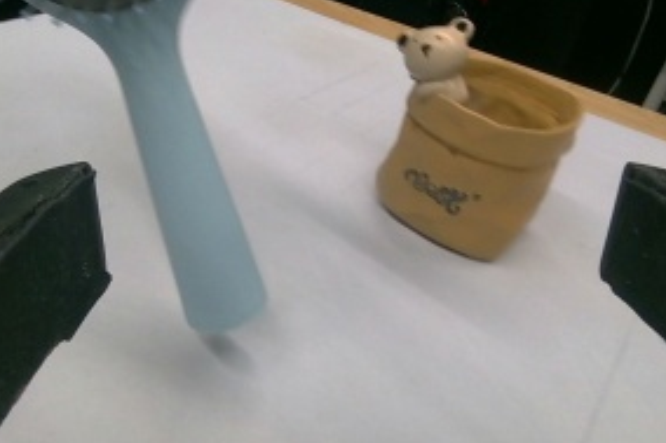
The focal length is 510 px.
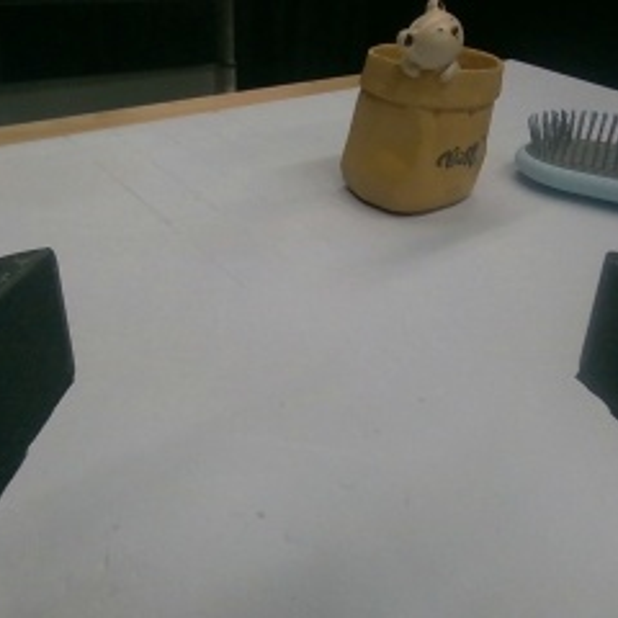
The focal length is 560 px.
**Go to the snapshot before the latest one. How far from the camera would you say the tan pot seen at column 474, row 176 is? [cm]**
22.7 cm.

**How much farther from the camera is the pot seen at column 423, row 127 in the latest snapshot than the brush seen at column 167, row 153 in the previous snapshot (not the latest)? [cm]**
12.4 cm.

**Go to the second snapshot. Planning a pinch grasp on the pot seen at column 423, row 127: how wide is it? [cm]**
7.6 cm.

